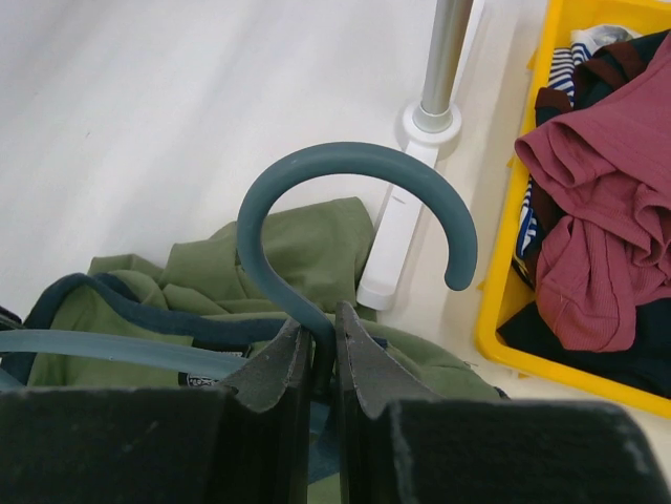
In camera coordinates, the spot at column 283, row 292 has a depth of 0.11 m.
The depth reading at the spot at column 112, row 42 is 0.45 m.
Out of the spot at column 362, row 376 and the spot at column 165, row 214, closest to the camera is the spot at column 362, row 376.
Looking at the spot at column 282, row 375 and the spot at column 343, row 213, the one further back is the spot at column 343, row 213.
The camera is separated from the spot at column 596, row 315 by 0.26 m.
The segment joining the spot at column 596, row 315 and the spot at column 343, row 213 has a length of 0.20 m.
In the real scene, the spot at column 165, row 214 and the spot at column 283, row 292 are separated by 0.30 m, point to point.
